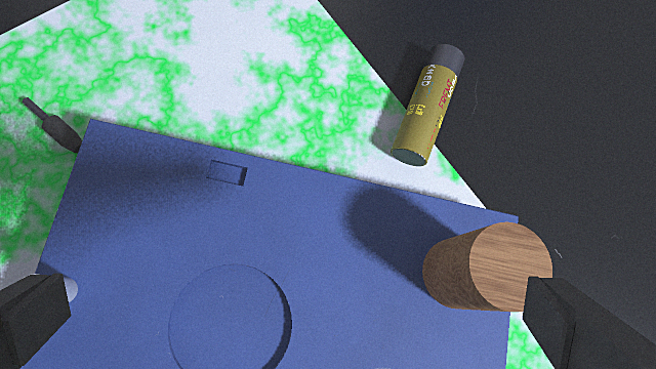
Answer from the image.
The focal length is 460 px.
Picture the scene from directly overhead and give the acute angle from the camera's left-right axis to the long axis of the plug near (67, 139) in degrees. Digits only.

40

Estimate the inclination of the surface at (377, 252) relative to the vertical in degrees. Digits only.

90

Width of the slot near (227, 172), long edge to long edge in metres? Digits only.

0.009

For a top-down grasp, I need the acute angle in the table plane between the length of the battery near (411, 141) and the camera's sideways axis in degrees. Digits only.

68

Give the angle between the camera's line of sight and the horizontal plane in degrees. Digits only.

74

